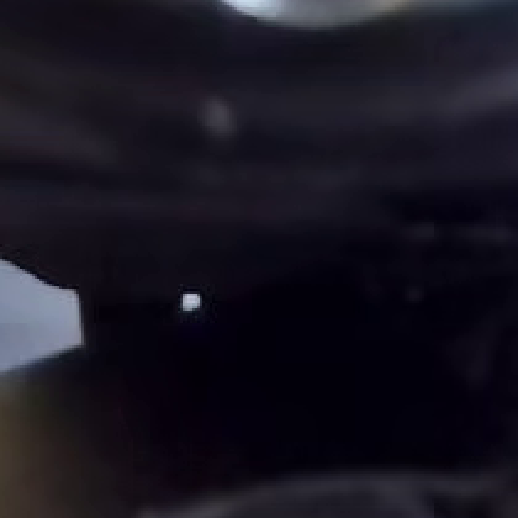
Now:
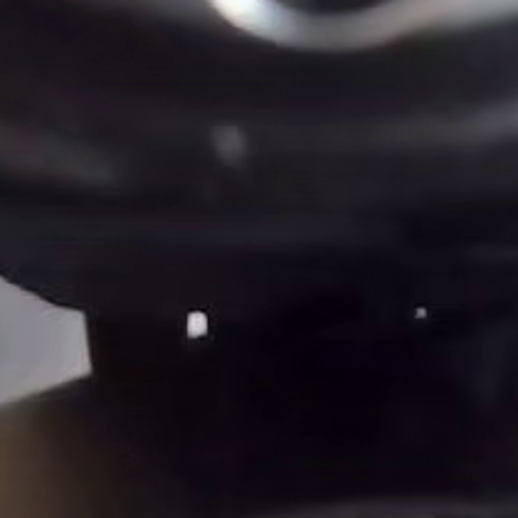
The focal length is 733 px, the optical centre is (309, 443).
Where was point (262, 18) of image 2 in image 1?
moved
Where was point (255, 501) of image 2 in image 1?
moved
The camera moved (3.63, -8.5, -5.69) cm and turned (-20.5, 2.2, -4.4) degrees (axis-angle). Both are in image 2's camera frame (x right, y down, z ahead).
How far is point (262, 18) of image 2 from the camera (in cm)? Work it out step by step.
In image 1: it moved, so can't triangulate
Depth by eye ≈ 5.4 cm
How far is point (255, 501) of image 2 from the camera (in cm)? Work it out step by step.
In image 1: it moved, so can't triangulate
Depth by eye ≈ 6.7 cm
